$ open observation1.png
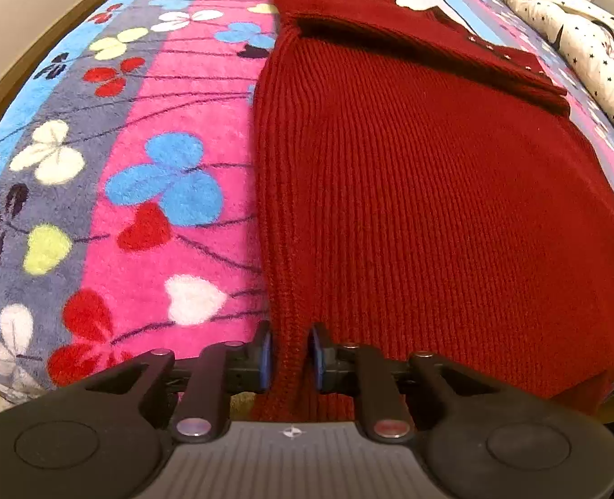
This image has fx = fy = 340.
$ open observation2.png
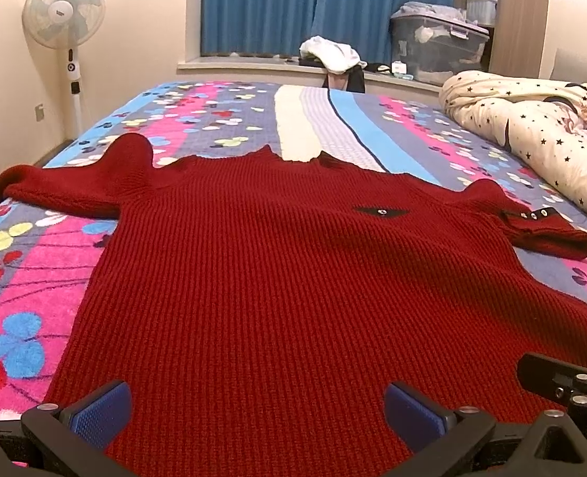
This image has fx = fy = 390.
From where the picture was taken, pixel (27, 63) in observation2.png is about one hundred sixty centimetres away.
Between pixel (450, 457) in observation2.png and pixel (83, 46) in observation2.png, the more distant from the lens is pixel (83, 46) in observation2.png.
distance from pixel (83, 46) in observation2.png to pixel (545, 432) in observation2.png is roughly two hundred fifty-two centimetres
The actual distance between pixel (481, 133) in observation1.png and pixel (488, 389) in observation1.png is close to twenty-nine centimetres.
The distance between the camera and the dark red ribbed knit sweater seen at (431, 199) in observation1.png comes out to twenty-two centimetres.
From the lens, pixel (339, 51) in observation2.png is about two hundred nineteen centimetres away.
